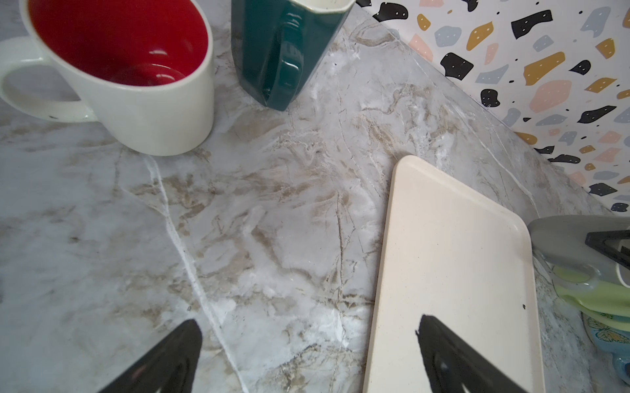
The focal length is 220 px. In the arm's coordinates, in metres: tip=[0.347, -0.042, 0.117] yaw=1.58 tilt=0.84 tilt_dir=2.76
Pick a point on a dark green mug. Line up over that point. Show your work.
Dark green mug: pixel (283, 31)
Where the gripper would land: (262, 302)
Offset right in the image ≈ -0.016 m (as if seen from straight overhead; perspective puts the point's pixel right of the landing spot)
Offset up in the image ≈ 0.159 m
Image right, in the arm's axes = (cos(yaw), sin(yaw)) = (cos(1.58), sin(1.58)) = (-0.009, 1.000)
Image up, in the arm's axes = (-sin(yaw), cos(yaw)) = (-1.000, -0.009)
Move = offset right * image right + offset up * image up = -0.016 * (-0.009, 1.000) + 0.159 * (-1.000, -0.009) = (-0.159, -0.017) m
New position = tip + move = (0.347, -0.042) + (-0.159, -0.017) = (0.188, -0.059) m
Length of the move = sqrt((-0.159)^2 + (-0.017)^2) = 0.160 m
Lined up already (within 0.02 m)? 0.160 >= 0.02, so no
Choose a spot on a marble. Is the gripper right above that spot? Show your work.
Marble: pixel (233, 235)
Where the gripper would land: (262, 302)
Offset right in the image ≈ -0.029 m
Offset up in the image ≈ 0.052 m
Image right, in the arm's axes = (cos(yaw), sin(yaw)) = (cos(1.58), sin(1.58)) = (-0.009, 1.000)
Image up, in the arm's axes = (-sin(yaw), cos(yaw)) = (-1.000, -0.009)
Move = offset right * image right + offset up * image up = -0.029 * (-0.009, 1.000) + 0.052 * (-1.000, -0.009) = (-0.052, -0.029) m
New position = tip + move = (0.347, -0.042) + (-0.052, -0.029) = (0.295, -0.071) m
Length of the move = sqrt((-0.052)^2 + (-0.029)^2) = 0.060 m
Lined up (within 0.02 m)? 0.060 >= 0.02, so no
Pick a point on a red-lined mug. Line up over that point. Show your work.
Red-lined mug: pixel (130, 51)
Where the gripper would land: (262, 302)
Offset right in the image ≈ -0.115 m
Offset up in the image ≈ 0.173 m
Image right, in the arm's axes = (cos(yaw), sin(yaw)) = (cos(1.58), sin(1.58)) = (-0.009, 1.000)
Image up, in the arm's axes = (-sin(yaw), cos(yaw)) = (-1.000, -0.009)
Move = offset right * image right + offset up * image up = -0.115 * (-0.009, 1.000) + 0.173 * (-1.000, -0.009) = (-0.172, -0.117) m
New position = tip + move = (0.347, -0.042) + (-0.172, -0.117) = (0.175, -0.159) m
Length of the move = sqrt((-0.172)^2 + (-0.117)^2) = 0.208 m
Lined up already (within 0.02 m)? 0.208 >= 0.02, so no
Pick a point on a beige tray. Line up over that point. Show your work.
Beige tray: pixel (456, 272)
Where the gripper would land: (262, 302)
Offset right in the image ≈ 0.243 m
Offset up in the image ≈ 0.023 m
Image right, in the arm's axes = (cos(yaw), sin(yaw)) = (cos(1.58), sin(1.58)) = (-0.009, 1.000)
Image up, in the arm's axes = (-sin(yaw), cos(yaw)) = (-1.000, -0.009)
Move = offset right * image right + offset up * image up = 0.243 * (-0.009, 1.000) + 0.023 * (-1.000, -0.009) = (-0.025, 0.243) m
New position = tip + move = (0.347, -0.042) + (-0.025, 0.243) = (0.322, 0.201) m
Length of the move = sqrt((-0.025)^2 + 0.243^2) = 0.244 m
Lined up already (within 0.02 m)? 0.244 >= 0.02, so no
